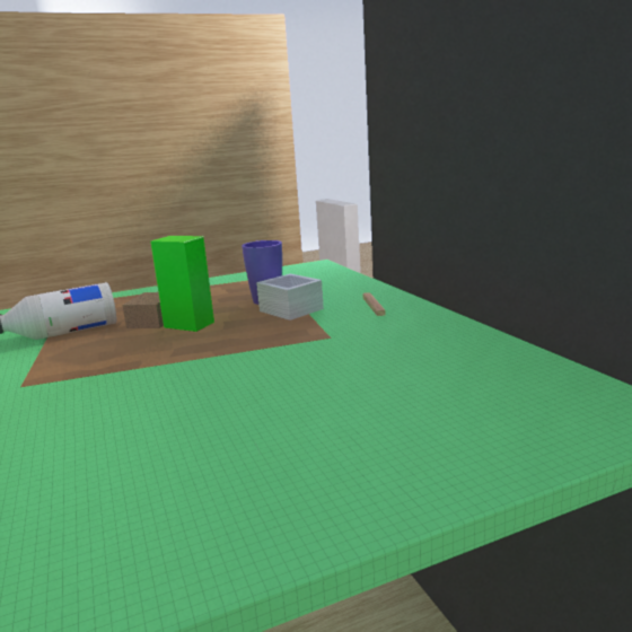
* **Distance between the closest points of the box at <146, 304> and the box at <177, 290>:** 0.6 cm
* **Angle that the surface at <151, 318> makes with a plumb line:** 1°
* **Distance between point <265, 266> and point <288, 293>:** 10.1 cm
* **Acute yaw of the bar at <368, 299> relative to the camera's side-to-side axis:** 82°
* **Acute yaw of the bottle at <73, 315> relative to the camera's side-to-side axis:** 30°
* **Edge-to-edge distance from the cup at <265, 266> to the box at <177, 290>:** 10.0 cm
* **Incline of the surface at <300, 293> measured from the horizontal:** 89°
